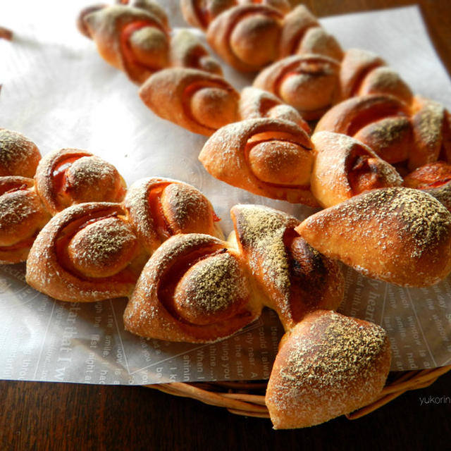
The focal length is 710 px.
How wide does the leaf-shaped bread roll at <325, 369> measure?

roughly 3.6cm

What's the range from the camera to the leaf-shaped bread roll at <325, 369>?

That's 24.9cm.

